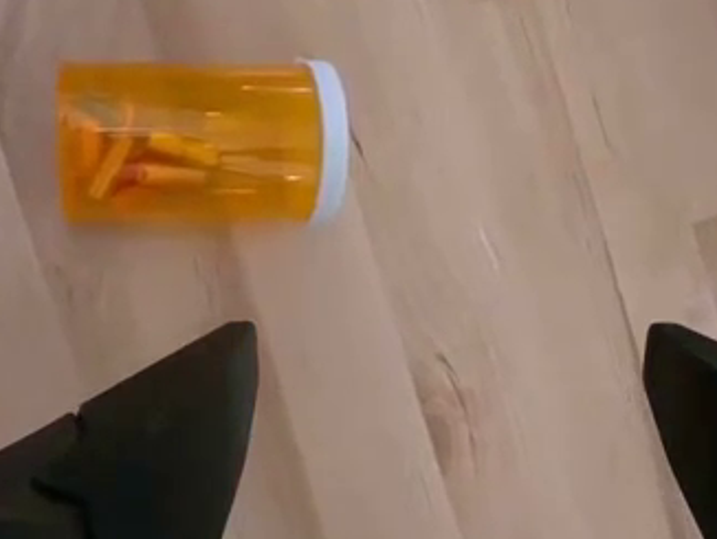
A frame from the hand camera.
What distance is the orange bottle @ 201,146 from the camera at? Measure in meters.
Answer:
Looks like 0.180 meters.
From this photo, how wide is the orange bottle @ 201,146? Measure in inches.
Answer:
That'd be about 1.6 inches.
